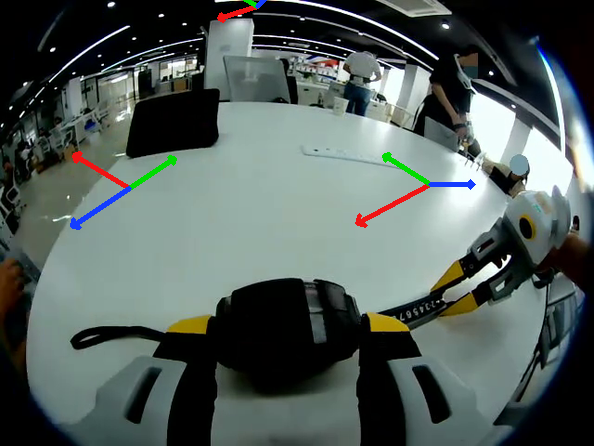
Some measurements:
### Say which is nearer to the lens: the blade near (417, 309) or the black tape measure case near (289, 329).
For the blade near (417, 309) versus the black tape measure case near (289, 329), closer to the camera is the black tape measure case.

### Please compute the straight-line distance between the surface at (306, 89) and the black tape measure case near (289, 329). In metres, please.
Straight-line distance, the surface at (306, 89) to the black tape measure case near (289, 329): 3.097 m.

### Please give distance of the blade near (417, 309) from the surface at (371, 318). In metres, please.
The estimated distance from the surface at (371, 318) to the blade near (417, 309) is 0.116 m.

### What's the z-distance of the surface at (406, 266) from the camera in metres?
From the lens, the surface at (406, 266) is about 0.217 m away.

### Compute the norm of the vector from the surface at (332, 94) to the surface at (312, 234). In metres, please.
The Euclidean distance from the surface at (332, 94) to the surface at (312, 234) measures 2.865 m.

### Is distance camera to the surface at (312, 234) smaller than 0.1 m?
no

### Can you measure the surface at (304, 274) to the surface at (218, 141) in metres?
The surface at (304, 274) and the surface at (218, 141) are 0.373 m apart.

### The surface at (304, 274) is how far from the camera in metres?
Measured from the camera, the surface at (304, 274) is 0.193 m away.

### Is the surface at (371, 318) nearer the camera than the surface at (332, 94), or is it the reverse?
Between the surface at (371, 318) and the surface at (332, 94), the one closer to the camera is the surface at (371, 318).

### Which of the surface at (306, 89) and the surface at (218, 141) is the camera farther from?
Seen from the camera, of the surface at (306, 89) and the surface at (218, 141) the further one is the surface at (306, 89).

